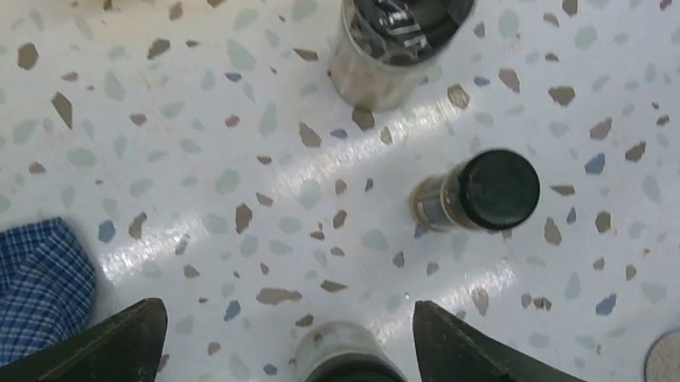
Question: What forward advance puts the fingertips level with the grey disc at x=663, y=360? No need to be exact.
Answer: 7 centimeters along the approach axis.

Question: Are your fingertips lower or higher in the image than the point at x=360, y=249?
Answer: In the image, the fingertips appear lower than the point at x=360, y=249.

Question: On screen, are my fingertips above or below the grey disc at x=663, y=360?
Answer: The fingertips appear above the grey disc at x=663, y=360 in the frame.

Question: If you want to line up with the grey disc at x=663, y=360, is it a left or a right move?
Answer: Hmm, right.

